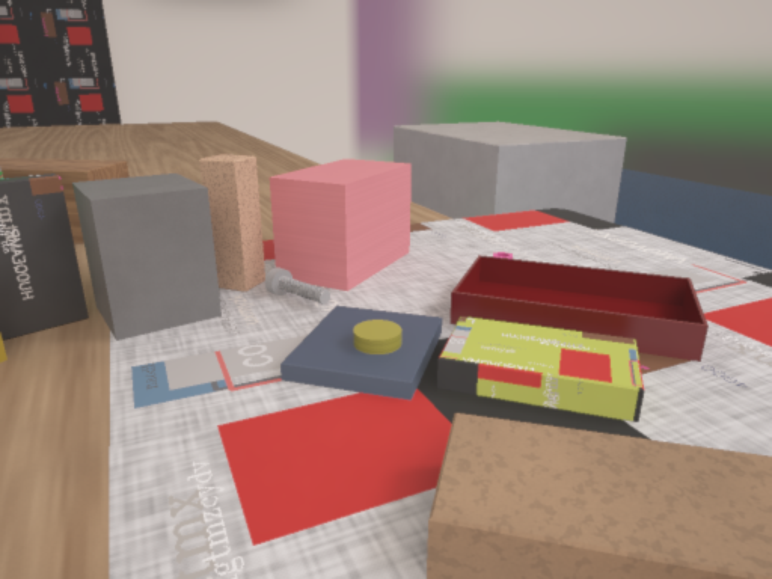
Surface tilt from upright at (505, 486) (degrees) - 90°
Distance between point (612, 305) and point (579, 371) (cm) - 11 cm
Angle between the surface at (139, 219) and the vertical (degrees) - 0°
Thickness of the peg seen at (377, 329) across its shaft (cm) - 2 cm
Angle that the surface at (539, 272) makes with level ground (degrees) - 90°
